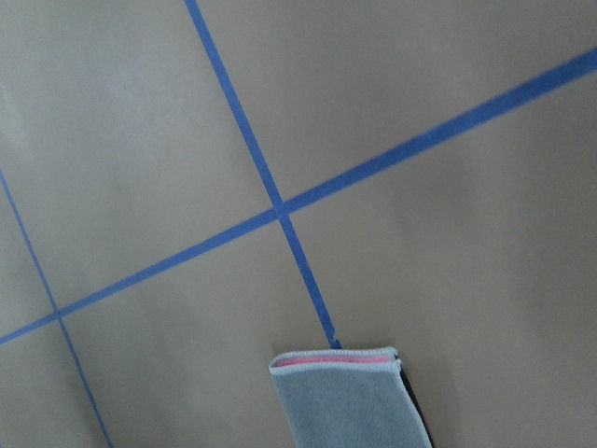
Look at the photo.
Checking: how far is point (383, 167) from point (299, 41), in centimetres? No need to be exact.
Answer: 10
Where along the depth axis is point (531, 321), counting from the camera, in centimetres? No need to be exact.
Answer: 25
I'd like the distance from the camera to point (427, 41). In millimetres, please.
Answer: 251
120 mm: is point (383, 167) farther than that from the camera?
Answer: yes
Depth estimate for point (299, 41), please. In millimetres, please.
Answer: 294
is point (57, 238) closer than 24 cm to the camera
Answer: no
